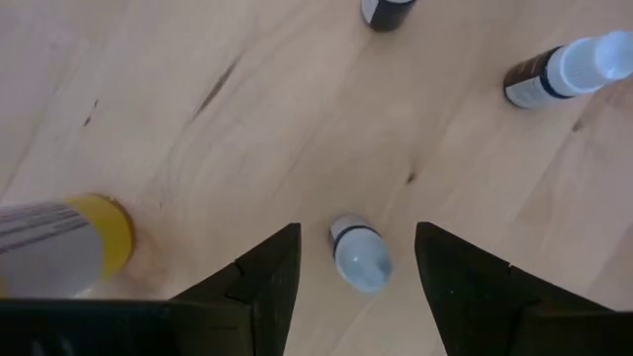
Along the gripper's forward direction, how far do the fingertips have left to the small dark bottle at column 390, row 18? Report lengths in m. Number only.
Answer: 0.036
Along the approach vector, what's the offset from the TCP to the small white-capped bottle at column 570, row 70? Report lengths in m. Number only.
Answer: 0.017
hmm, the small white-capped bottle at column 570, row 70... left of my hand or right?
Answer: right
Tell me whether the small dark bottle at column 390, row 18 is left or right of the end effector.
Answer: right
